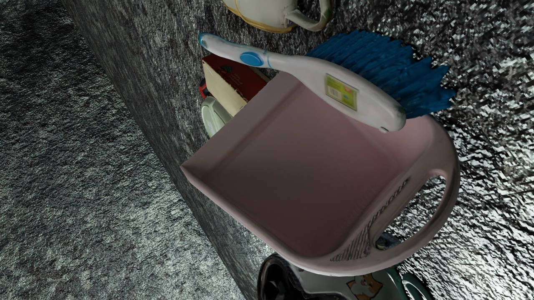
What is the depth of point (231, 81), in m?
0.647
